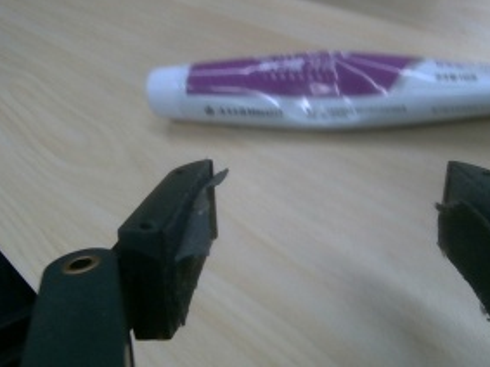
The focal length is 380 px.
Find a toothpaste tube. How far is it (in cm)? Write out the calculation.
Position in the image: (322, 89)
Edge pixels: (367, 54), (367, 127)
Size in pixels = 127 − 54 = 73 px
Physical size ≈ 3.4 cm
Distance = focal length × physical size / size in pixels = 380 × 3.4 / 73 = 17.7 cm
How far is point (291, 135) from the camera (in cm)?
19.4
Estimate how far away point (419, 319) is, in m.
0.14
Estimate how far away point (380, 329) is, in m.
0.14
